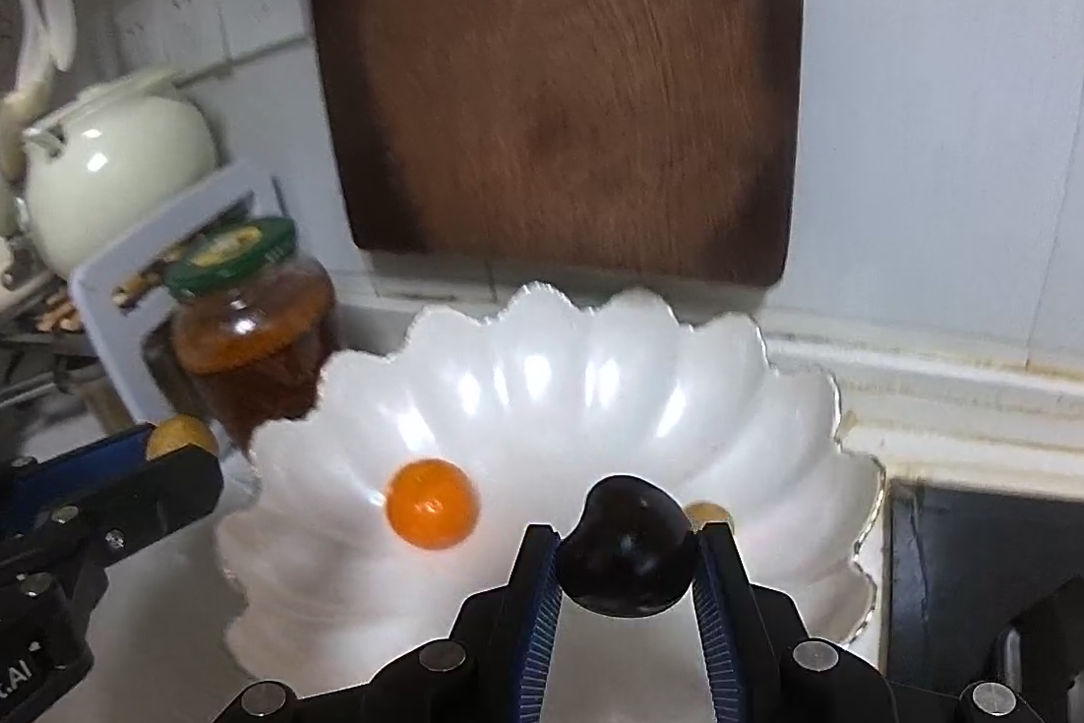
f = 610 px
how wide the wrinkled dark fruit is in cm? 2.5
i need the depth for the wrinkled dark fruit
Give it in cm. 11.1
